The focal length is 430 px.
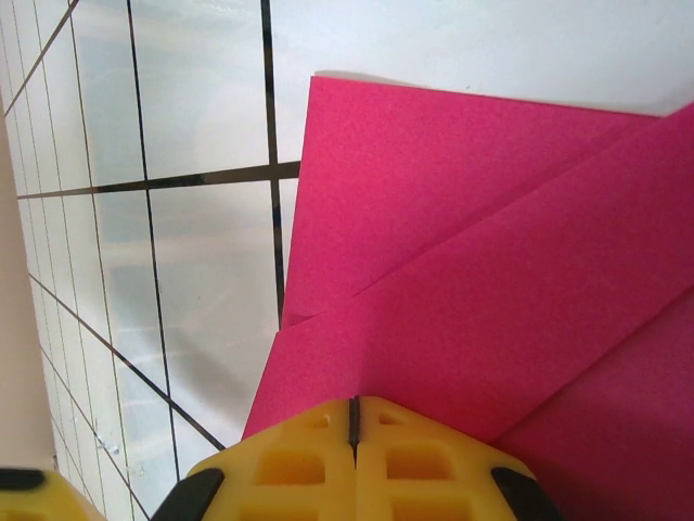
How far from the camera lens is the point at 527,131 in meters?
0.06

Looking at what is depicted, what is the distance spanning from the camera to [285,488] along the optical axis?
0.06 meters

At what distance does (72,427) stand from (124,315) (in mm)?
319

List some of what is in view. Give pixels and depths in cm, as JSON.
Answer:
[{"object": "paper", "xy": [488, 239], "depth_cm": 6.8}]

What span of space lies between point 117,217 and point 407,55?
19.8 centimetres

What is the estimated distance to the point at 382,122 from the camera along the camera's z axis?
0.08 meters

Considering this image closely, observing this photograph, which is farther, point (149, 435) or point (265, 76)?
point (149, 435)

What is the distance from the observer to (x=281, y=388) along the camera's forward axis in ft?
0.39

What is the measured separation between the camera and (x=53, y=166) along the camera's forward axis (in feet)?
1.11

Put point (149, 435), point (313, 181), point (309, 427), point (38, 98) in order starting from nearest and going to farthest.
1. point (309, 427)
2. point (313, 181)
3. point (149, 435)
4. point (38, 98)

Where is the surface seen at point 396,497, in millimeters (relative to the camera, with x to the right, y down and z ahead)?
(7, 31, 57)

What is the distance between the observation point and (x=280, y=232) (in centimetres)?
11.2

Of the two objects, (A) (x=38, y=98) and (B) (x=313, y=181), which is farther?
(A) (x=38, y=98)

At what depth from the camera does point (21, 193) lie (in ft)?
1.70

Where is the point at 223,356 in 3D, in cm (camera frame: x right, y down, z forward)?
(-4.3, 3.2, 14.9)

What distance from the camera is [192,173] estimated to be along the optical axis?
148mm

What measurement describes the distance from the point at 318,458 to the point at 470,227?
4.5 centimetres

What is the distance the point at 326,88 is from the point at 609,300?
6.7 centimetres
